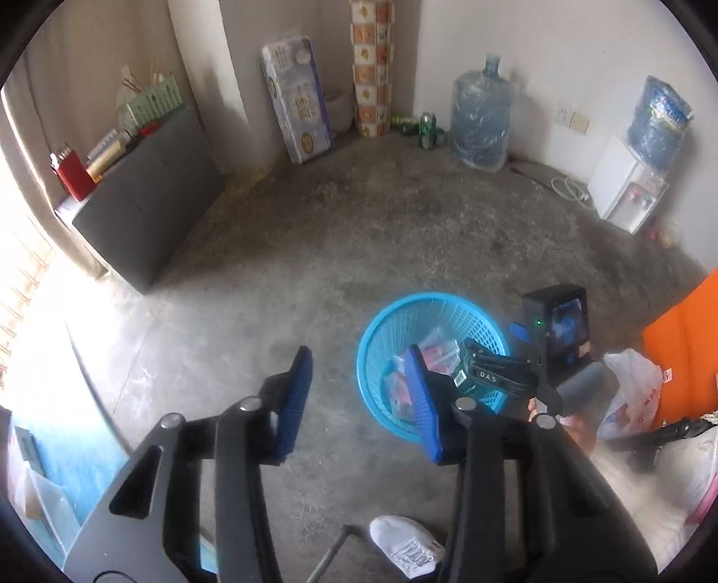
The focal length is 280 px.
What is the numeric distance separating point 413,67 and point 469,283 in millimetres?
997

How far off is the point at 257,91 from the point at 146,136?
0.435 m

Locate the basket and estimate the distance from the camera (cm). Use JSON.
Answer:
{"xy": [382, 323], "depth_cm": 44.6}

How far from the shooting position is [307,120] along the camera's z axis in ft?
2.973

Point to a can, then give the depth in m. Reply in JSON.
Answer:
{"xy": [427, 130], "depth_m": 0.988}

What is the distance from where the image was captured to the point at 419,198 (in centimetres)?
90.1

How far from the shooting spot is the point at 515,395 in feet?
0.732

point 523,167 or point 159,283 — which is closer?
point 159,283

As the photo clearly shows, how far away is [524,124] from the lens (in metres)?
0.944

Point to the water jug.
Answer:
[480,121]

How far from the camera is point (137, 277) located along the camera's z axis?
685 millimetres

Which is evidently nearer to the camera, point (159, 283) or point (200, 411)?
point (200, 411)

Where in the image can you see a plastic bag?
(633,395)

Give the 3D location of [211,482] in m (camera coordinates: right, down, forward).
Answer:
(-0.354, 0.466, 0.447)

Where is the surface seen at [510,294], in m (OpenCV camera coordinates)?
(0.415, 0.030, 0.693)

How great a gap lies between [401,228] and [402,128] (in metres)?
0.634

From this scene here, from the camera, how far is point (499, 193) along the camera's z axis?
0.922 meters

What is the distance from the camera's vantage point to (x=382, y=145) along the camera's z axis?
109.5 cm

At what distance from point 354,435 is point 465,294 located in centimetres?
45.0

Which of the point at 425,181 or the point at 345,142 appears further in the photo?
the point at 345,142

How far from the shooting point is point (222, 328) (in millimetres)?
671
